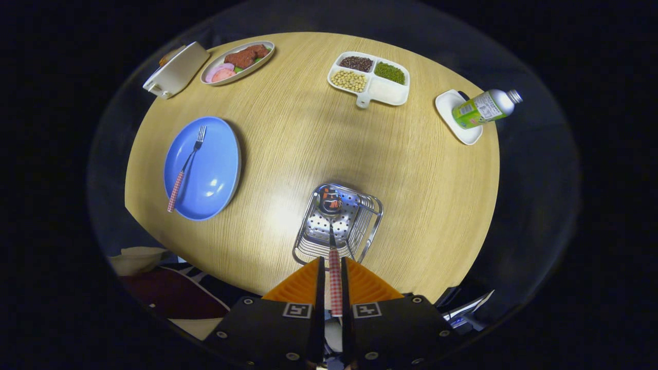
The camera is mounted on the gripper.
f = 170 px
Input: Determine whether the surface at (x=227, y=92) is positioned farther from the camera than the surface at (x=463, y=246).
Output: no
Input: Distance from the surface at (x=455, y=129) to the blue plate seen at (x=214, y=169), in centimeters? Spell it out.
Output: forty-seven centimetres
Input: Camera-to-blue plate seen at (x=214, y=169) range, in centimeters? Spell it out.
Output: twenty-four centimetres
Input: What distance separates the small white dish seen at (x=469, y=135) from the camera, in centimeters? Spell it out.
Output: twenty-six centimetres
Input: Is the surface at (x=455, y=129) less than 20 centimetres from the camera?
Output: no
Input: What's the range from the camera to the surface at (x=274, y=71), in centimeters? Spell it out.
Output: twenty-four centimetres
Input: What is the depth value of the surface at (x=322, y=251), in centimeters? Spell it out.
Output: twenty-five centimetres
